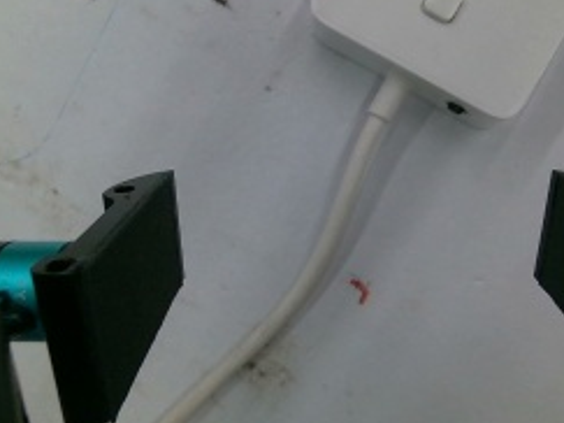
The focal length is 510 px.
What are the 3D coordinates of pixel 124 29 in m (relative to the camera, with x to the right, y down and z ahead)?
(-0.067, -0.078, 0.218)

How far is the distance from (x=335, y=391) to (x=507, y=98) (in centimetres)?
13.6

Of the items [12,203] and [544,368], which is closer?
[544,368]

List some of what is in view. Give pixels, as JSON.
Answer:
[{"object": "cable", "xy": [335, 242]}]

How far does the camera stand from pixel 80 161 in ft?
0.737

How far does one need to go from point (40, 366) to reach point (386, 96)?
0.190m

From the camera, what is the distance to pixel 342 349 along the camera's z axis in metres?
0.213

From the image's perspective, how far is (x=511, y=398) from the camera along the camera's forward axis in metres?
0.204

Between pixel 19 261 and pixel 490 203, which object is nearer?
pixel 19 261

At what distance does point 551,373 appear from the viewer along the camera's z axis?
20.1 centimetres

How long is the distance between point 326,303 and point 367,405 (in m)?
0.047

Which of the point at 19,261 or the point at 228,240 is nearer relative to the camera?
the point at 19,261

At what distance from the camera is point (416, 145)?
204mm

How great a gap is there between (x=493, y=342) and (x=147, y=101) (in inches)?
6.99

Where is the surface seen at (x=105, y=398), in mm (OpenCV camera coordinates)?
(-27, 29, 80)

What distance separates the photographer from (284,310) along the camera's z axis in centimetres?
21.2

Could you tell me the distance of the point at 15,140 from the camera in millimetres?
228

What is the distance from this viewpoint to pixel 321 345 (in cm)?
21.4
